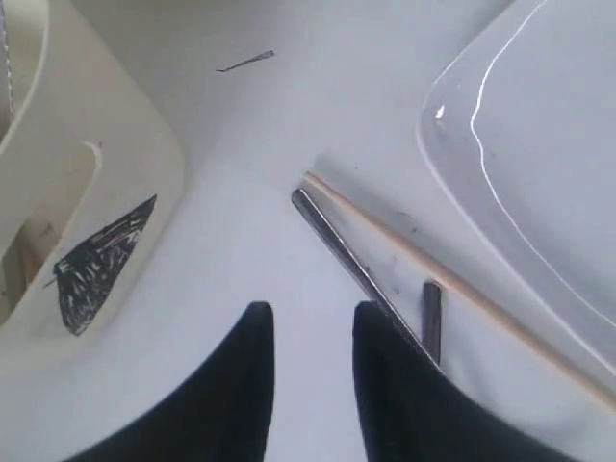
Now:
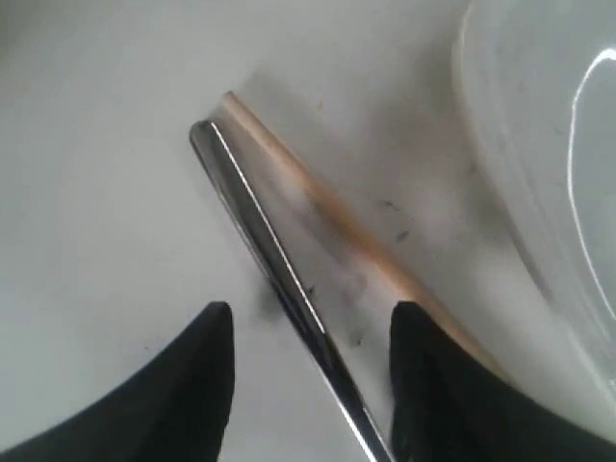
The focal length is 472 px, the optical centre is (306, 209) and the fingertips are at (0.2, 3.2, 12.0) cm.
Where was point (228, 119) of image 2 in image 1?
[309, 186]
